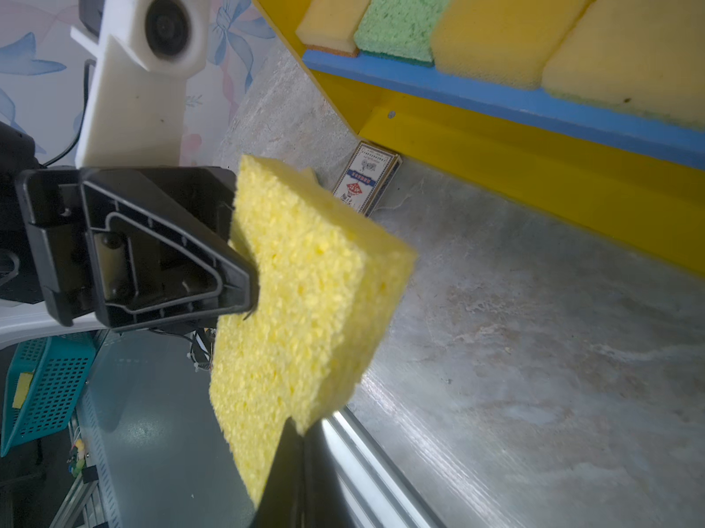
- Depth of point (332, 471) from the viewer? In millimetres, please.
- Looks like 69 millimetres.
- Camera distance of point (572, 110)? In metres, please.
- Its depth is about 0.179 metres.
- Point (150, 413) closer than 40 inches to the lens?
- yes
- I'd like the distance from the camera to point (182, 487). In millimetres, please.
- Roughly 421 millimetres from the viewpoint.
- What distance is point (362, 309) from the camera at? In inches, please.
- 2.7 inches from the camera.
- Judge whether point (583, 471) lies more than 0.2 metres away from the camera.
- yes
